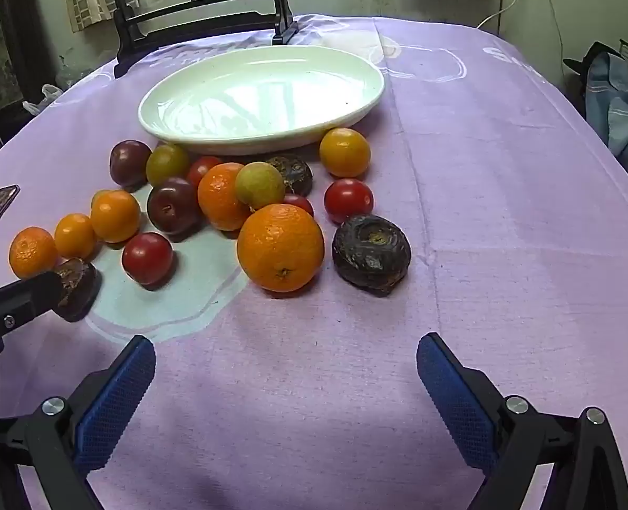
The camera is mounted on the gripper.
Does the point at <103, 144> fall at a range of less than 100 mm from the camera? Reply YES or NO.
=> NO.
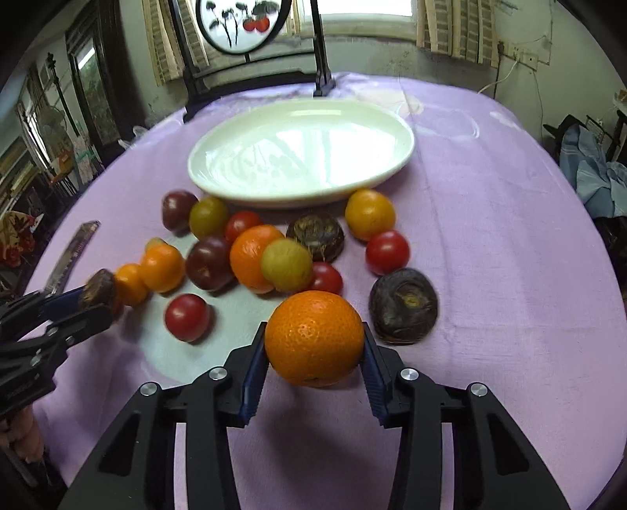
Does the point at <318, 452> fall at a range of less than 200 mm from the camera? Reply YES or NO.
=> YES.
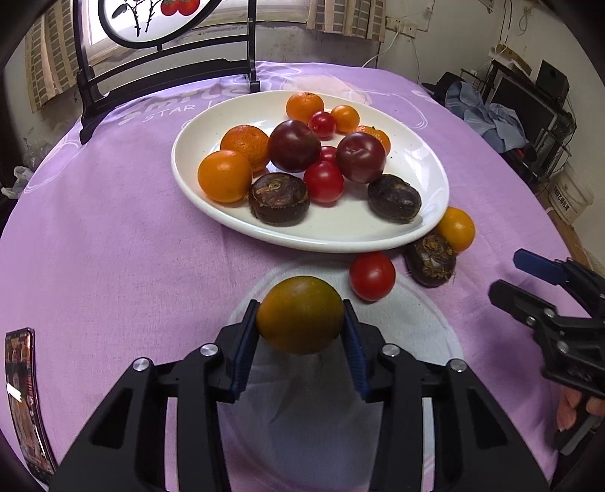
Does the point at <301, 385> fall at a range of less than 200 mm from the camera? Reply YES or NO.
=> YES.
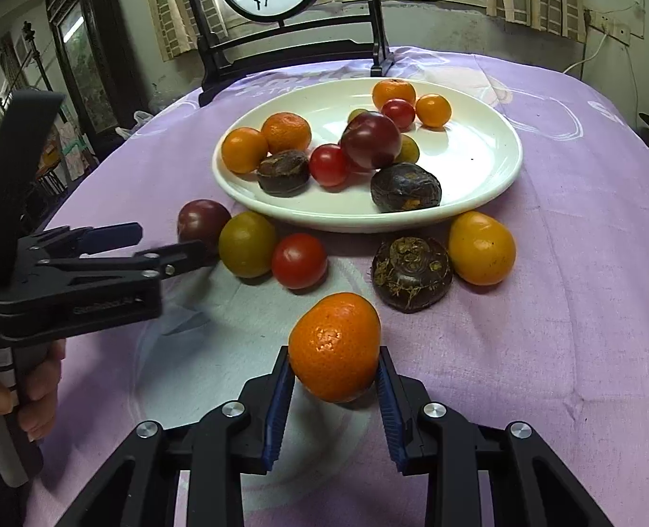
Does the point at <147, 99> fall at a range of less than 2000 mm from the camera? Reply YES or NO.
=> YES.
